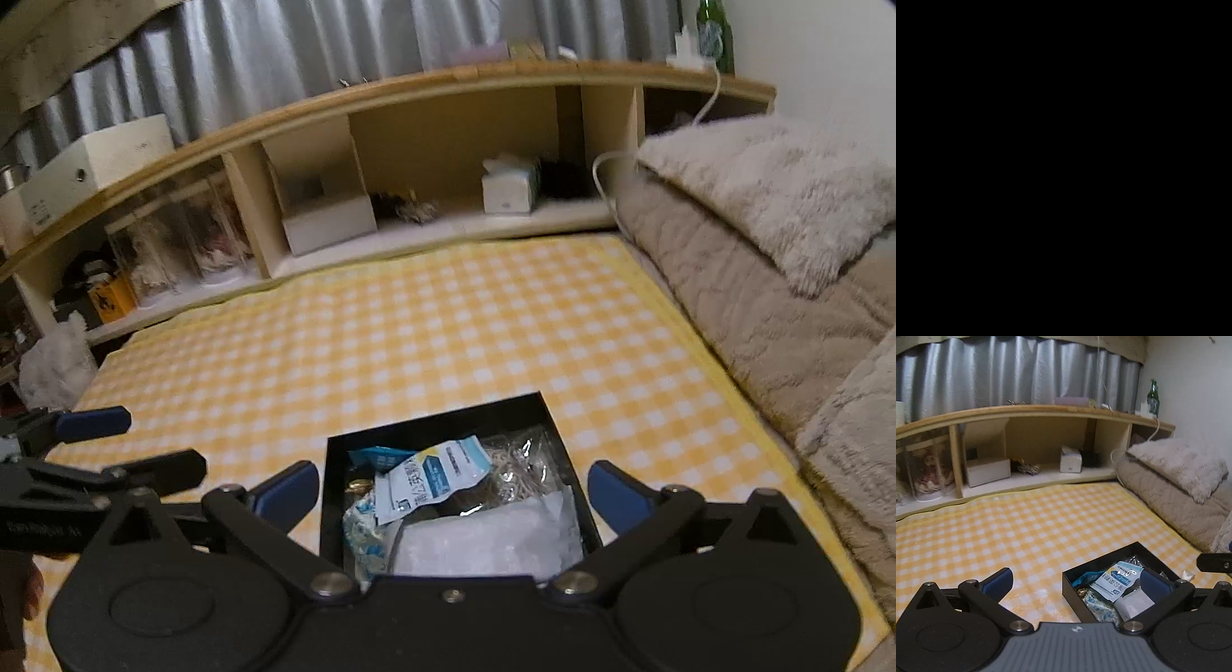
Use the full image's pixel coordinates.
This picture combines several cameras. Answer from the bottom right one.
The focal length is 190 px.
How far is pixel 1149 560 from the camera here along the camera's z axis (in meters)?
0.386

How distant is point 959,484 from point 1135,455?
0.680 metres

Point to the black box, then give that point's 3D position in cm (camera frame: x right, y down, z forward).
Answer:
(1102, 563), at (8.0, 12.2, 38.1)

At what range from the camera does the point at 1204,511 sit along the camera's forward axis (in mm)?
524

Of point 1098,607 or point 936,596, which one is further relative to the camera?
point 1098,607

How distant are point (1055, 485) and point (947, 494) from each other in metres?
0.415

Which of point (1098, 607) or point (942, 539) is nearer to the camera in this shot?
point (1098, 607)

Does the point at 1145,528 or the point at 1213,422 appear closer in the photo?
the point at 1145,528

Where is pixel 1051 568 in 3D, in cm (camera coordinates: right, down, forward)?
(-2.9, 14.4, 41.9)

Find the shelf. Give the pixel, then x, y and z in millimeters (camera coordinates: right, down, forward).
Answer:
[1024, 413], at (-128, -294, 568)

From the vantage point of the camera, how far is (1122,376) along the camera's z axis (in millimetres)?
968

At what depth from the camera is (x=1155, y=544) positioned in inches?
20.12

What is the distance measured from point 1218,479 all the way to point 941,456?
101.4 cm

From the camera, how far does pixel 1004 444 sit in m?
0.730

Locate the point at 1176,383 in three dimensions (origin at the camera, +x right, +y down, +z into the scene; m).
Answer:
(0.613, -0.711, 0.803)

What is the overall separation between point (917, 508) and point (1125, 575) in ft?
2.206

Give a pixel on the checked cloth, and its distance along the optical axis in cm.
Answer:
(1024, 522), 54.9 cm

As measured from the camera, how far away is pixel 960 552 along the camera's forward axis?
1.391ft

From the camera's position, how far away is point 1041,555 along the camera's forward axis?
0.447 m

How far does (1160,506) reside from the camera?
0.620m
